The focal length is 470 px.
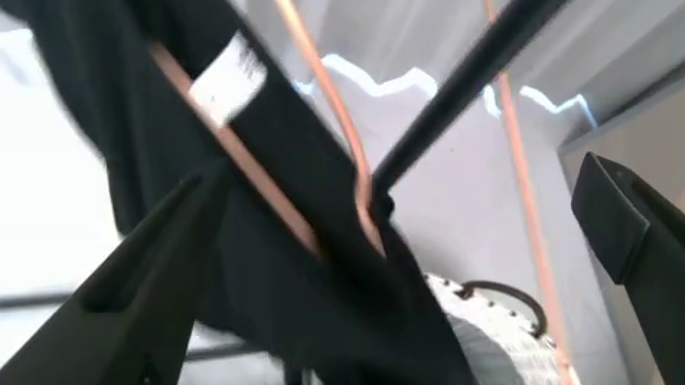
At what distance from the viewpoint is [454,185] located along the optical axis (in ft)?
4.337

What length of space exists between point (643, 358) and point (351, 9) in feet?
3.854

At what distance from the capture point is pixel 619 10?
954 millimetres

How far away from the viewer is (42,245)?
101.0cm

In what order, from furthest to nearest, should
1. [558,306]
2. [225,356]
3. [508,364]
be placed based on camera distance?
[558,306], [225,356], [508,364]

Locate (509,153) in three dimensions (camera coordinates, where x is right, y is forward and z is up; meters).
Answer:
(0.513, 1.400, 0.121)

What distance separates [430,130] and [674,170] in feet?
3.776

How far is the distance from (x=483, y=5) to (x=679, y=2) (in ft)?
1.389

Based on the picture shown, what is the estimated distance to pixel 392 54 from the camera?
1.157 metres

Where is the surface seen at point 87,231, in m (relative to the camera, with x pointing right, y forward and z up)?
(-0.556, 1.040, -0.084)

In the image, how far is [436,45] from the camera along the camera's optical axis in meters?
1.129

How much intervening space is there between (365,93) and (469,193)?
414 mm

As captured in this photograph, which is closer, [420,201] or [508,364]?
[508,364]

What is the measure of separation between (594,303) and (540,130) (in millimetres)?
541

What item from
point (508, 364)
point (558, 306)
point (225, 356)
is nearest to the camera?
point (508, 364)

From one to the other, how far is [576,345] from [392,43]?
94.2cm

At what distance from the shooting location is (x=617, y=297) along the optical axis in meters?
1.276

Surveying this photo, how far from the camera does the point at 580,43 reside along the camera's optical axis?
1.077m

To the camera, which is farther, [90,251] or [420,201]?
[420,201]

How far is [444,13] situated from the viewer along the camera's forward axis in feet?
3.307

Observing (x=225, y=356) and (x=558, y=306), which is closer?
(x=225, y=356)

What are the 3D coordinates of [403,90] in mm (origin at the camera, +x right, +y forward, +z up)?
(173, 1319, 294)

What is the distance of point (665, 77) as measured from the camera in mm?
1197
